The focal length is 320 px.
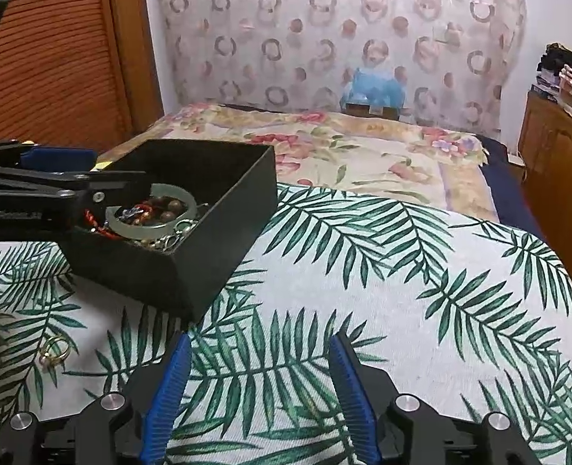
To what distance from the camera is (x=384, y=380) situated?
0.285ft

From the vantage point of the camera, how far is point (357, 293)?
194 mm

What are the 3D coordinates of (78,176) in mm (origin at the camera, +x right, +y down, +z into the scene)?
(-93, -27, 124)

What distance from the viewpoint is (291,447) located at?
0.404 ft

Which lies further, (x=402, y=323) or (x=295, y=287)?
(x=295, y=287)

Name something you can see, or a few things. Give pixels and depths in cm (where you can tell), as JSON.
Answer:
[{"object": "box", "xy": [209, 231], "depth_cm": 17.2}, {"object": "gold ring", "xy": [54, 352]}, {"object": "louvred wooden door", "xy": [25, 10]}]

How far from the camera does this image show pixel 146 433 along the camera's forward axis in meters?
0.063

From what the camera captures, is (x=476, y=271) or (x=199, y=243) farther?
(x=476, y=271)

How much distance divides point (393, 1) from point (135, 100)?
1.514m

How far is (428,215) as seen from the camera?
254 millimetres

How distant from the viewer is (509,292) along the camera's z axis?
0.608 feet

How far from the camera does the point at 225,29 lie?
1.789 metres

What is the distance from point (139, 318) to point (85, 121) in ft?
3.913

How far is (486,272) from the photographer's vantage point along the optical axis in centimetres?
20.1

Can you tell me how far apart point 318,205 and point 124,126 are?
1.299 m

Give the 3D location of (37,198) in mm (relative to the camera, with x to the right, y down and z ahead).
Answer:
(-95, -15, 97)

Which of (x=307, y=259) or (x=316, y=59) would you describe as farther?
(x=316, y=59)

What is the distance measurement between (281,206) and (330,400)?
0.553ft
